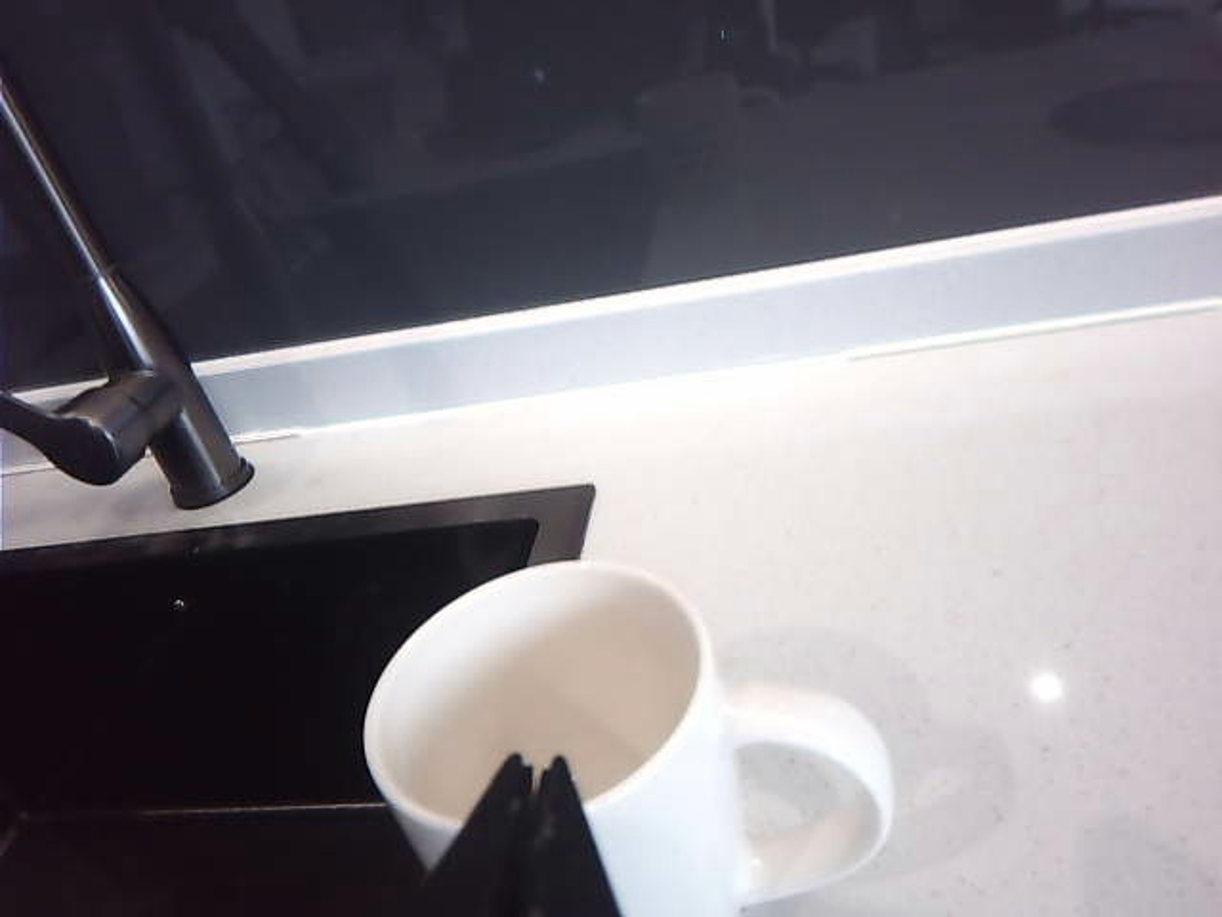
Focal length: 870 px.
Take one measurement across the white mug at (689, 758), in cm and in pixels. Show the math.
True size ≈ 12.9 cm
Edge pixels: (380, 680), (891, 809)
Size in the image = √((891 − 380)² + (809 − 680)²) = 527 px
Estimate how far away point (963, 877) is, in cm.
24.0
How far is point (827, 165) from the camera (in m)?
0.47
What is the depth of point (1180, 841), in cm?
23.4
